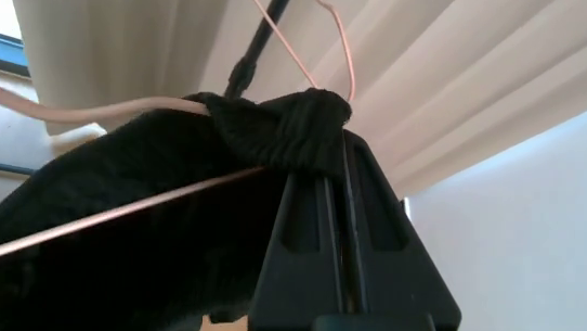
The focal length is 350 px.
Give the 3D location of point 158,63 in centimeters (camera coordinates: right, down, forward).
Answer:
(-36.2, -27.3, 93.5)

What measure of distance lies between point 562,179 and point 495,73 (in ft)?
1.427

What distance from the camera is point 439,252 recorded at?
135.1 cm

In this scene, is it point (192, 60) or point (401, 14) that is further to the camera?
point (192, 60)

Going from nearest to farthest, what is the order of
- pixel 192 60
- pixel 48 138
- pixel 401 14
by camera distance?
pixel 401 14 < pixel 192 60 < pixel 48 138

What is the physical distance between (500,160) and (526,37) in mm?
587

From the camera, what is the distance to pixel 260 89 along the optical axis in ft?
3.231

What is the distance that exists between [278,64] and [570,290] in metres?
0.986

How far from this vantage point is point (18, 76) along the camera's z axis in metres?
1.153

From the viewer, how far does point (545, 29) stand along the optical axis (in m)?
0.693

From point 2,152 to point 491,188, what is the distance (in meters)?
1.583

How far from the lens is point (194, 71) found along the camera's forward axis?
947 mm

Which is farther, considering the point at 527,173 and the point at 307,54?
the point at 527,173

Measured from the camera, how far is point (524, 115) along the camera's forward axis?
0.963 m

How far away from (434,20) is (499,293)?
2.908 ft

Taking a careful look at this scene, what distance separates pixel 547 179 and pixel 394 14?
740 mm

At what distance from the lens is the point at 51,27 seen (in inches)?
32.45

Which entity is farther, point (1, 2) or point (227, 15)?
point (1, 2)

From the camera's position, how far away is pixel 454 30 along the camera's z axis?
2.373ft

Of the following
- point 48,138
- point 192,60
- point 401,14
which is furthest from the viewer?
point 48,138

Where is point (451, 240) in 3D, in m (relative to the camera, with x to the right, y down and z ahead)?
(0.602, 0.287, 1.311)

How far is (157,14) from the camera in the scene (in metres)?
0.792

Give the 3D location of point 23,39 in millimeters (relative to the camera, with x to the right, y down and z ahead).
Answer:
(-662, -309, 853)
